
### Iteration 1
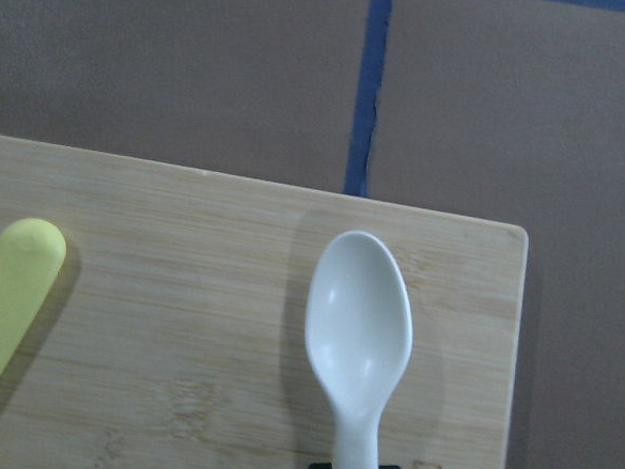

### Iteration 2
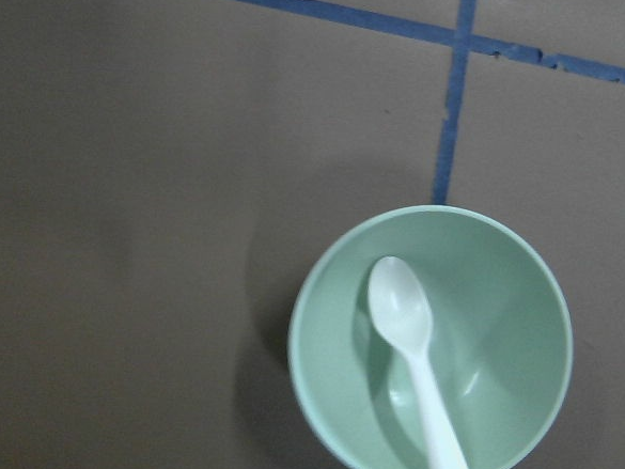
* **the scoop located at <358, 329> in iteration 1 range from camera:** 0.162 metres

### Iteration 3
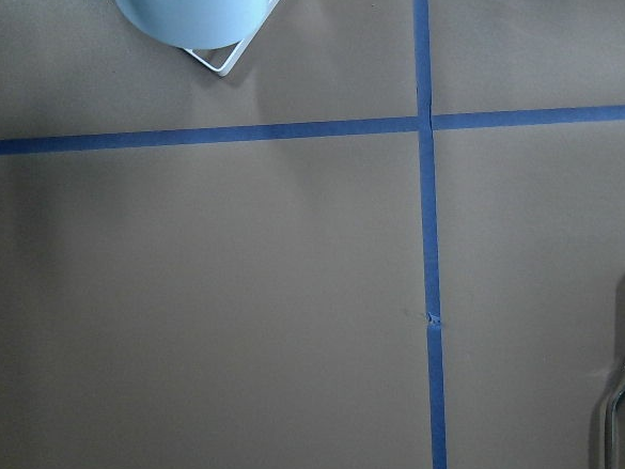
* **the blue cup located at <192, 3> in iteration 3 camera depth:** 0.213 metres
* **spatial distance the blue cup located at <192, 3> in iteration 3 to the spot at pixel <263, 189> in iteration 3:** 0.139 metres
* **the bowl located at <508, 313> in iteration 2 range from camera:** 0.262 metres
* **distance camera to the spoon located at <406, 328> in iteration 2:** 0.275 metres
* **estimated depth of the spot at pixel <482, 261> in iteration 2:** 0.255 metres
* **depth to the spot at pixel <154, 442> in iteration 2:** 0.275 metres
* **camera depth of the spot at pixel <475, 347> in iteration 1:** 0.173 metres
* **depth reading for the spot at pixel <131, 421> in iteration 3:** 0.346 metres
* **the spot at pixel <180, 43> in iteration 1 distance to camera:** 0.207 metres
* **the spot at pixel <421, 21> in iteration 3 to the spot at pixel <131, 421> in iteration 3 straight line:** 0.333 metres
